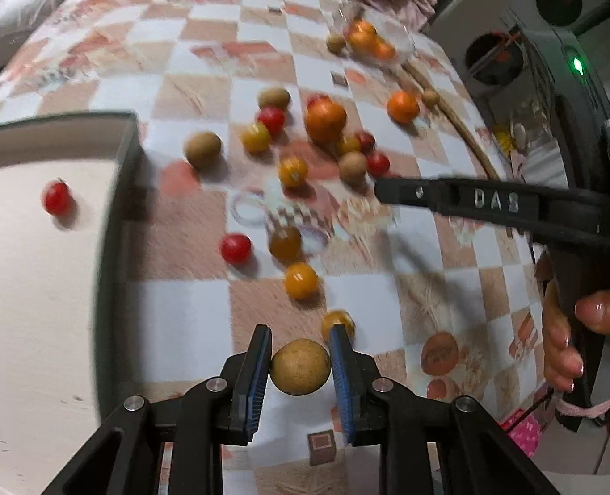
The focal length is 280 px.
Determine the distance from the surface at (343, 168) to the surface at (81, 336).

22.1 cm

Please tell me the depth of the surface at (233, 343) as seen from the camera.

15.7 cm

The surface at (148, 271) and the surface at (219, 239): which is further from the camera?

the surface at (219, 239)

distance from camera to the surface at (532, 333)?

28.7 cm

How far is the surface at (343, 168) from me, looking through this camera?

21.3 cm

